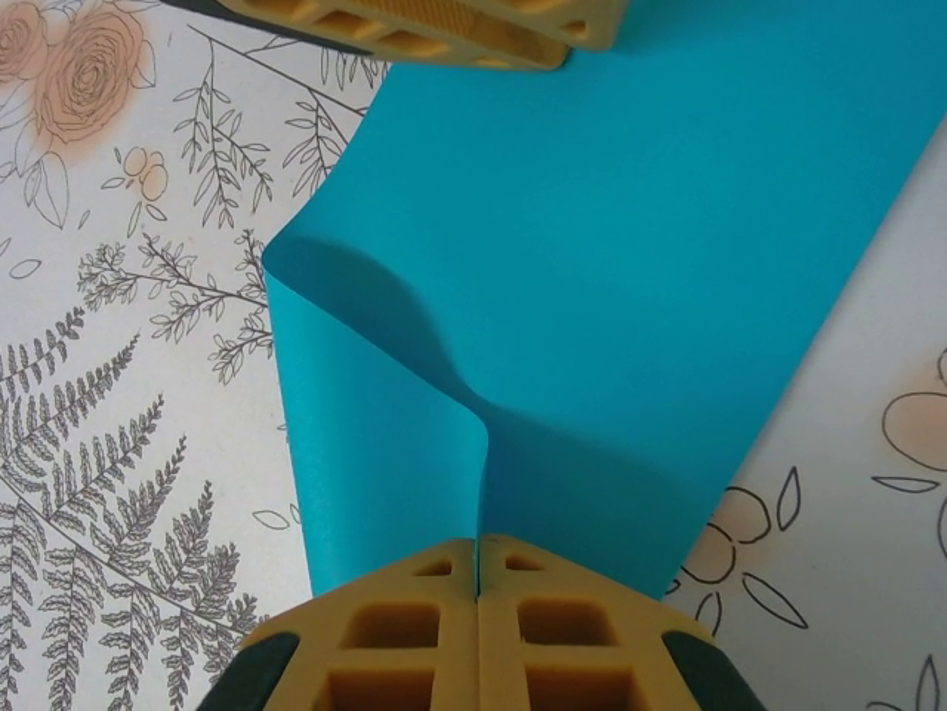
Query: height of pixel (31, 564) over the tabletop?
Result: 0.000 metres
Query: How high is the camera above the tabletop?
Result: 0.101 metres
